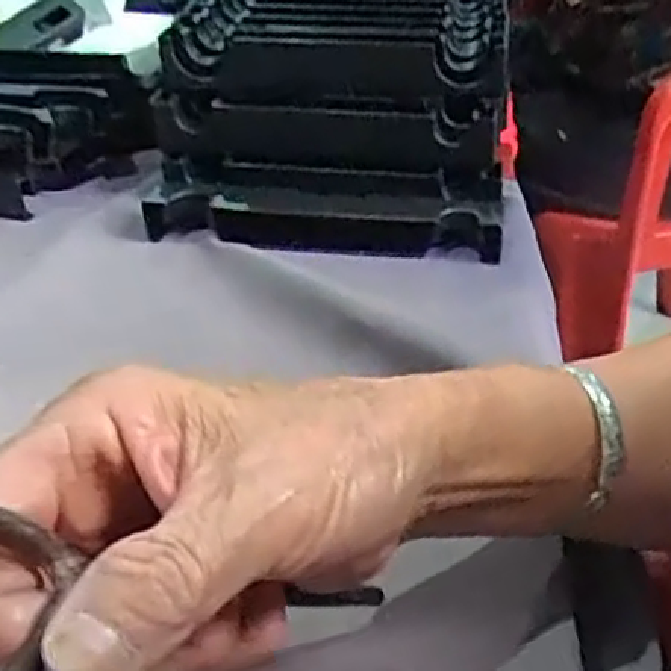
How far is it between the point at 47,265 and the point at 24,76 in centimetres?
13.3

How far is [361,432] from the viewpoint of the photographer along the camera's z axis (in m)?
0.24

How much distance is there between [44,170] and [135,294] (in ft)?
0.42

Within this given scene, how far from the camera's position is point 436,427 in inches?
10.17

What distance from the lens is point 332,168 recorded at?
579mm

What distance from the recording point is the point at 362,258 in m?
0.55

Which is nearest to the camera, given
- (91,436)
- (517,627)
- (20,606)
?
(20,606)

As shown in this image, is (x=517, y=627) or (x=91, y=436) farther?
(x=517, y=627)

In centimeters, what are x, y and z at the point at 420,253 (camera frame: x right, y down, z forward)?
(4.8, -4.5, 54.8)

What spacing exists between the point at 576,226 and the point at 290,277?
593 millimetres

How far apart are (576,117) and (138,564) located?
37.61 inches

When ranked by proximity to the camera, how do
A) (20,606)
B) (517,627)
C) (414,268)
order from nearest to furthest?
(20,606) → (517,627) → (414,268)

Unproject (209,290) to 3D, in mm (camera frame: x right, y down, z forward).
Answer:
(-63, -22, 523)

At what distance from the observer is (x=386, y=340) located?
0.47m

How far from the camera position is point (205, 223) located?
56.7 centimetres

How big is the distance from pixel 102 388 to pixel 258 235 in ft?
1.11

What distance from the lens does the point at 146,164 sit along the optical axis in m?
0.63

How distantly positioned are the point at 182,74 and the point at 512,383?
0.36 metres

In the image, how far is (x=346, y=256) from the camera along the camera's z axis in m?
0.55

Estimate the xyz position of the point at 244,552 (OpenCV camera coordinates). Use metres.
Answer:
(-0.018, 0.045, 0.206)

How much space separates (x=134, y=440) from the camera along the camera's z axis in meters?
0.22

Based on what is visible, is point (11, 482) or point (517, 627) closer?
point (11, 482)
